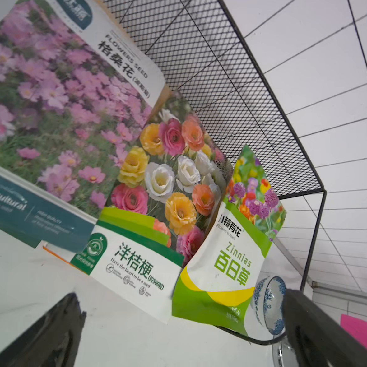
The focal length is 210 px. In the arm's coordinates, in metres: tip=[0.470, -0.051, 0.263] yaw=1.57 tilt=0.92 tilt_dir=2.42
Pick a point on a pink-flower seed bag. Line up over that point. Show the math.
Pink-flower seed bag: pixel (23, 100)
Going straight down, the gripper lands at: (103, 269)
Offset right in the picture ~ -0.058 m
Offset up in the picture ~ 0.102 m
Picture right, in the arm's axes = (cos(yaw), sin(yaw)) = (cos(1.57), sin(1.57)) = (0.001, 1.000)
Picture up, in the arm's axes = (-sin(yaw), cos(yaw)) = (-1.000, 0.001)
Move = offset right * picture right + offset up * picture up = -0.058 * (0.001, 1.000) + 0.102 * (-1.000, 0.001) = (-0.102, -0.058) m
Goal = tip + move = (0.470, -0.051) + (-0.102, -0.058) = (0.368, -0.109) m
Distance to move = sqrt((-0.102)**2 + (-0.058)**2) = 0.117 m
Lined up to begin with (within 0.02 m)? 0.117 >= 0.02, so no
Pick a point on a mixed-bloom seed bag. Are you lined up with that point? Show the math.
Mixed-bloom seed bag: pixel (160, 175)
Going straight down, the gripper lands at: (103, 269)
Offset right in the picture ~ 0.048 m
Offset up in the picture ~ 0.071 m
Picture right, in the arm's axes = (cos(yaw), sin(yaw)) = (cos(1.57), sin(1.57)) = (0.001, 1.000)
Picture up, in the arm's axes = (-sin(yaw), cos(yaw)) = (-1.000, 0.001)
Move = offset right * picture right + offset up * picture up = 0.048 * (0.001, 1.000) + 0.071 * (-1.000, 0.001) = (-0.071, 0.048) m
Goal = tip + move = (0.470, -0.051) + (-0.071, 0.048) = (0.399, -0.003) m
Distance to move = sqrt((-0.071)**2 + 0.048**2) = 0.086 m
Lined up (within 0.02 m)? 0.086 >= 0.02, so no
